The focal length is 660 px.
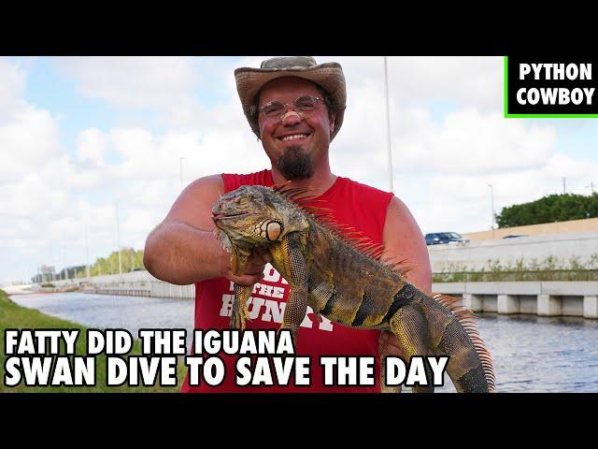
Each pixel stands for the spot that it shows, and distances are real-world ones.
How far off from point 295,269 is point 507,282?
33134mm

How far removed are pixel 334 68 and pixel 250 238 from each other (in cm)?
133

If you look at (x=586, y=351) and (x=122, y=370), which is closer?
(x=122, y=370)

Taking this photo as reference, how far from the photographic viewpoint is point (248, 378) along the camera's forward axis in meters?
3.49

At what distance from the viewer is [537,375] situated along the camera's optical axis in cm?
2012

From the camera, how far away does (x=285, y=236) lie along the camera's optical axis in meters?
2.83

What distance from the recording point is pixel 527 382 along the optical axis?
61.8 feet

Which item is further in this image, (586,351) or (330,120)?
(586,351)

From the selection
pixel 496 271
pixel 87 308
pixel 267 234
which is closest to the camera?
pixel 267 234

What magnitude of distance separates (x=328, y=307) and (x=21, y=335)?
215 cm

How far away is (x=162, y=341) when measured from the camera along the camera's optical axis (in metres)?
3.92

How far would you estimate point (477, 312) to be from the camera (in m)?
35.5

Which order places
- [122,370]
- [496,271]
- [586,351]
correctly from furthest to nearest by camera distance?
[496,271]
[586,351]
[122,370]

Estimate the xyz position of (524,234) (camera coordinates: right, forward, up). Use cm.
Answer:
(2383, 7000, -104)

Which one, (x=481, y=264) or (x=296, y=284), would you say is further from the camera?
(x=481, y=264)

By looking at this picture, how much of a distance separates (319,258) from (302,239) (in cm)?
18

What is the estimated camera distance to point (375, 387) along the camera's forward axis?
379 cm

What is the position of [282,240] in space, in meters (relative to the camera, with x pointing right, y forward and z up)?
(-0.07, 2.82, -0.07)

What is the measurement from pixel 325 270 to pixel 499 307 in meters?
32.7

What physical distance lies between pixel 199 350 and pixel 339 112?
1.58m

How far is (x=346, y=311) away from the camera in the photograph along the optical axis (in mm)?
3018

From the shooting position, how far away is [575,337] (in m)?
26.3

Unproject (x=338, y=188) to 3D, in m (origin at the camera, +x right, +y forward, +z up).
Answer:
(0.24, 4.08, 0.22)
